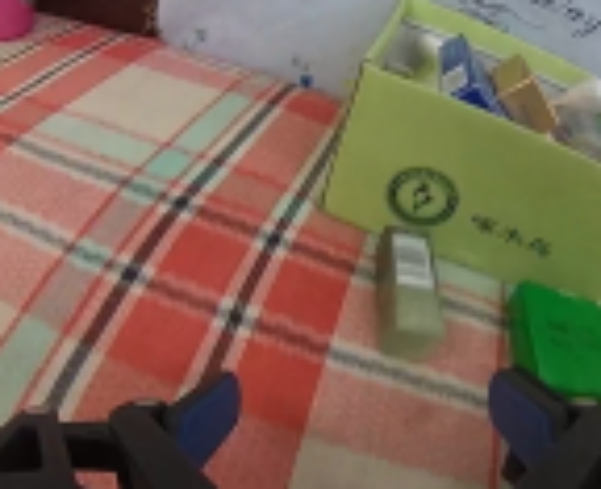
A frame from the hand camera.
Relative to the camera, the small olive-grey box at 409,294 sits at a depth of 20.7 centimetres.
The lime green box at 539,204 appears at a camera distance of 21.7 centimetres.
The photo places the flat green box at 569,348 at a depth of 20.7 centimetres.
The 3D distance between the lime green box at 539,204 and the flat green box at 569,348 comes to 7.1 centimetres.
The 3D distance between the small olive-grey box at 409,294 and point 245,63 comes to 26.2 centimetres.
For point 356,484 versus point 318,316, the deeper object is point 318,316.
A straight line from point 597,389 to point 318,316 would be 13.4 centimetres long.
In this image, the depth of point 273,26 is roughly 35.9 centimetres.
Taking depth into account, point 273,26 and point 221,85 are 6.7 centimetres apart.
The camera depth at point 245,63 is 38.6 centimetres.
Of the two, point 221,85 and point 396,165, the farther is point 221,85.
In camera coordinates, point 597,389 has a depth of 19.3 centimetres.
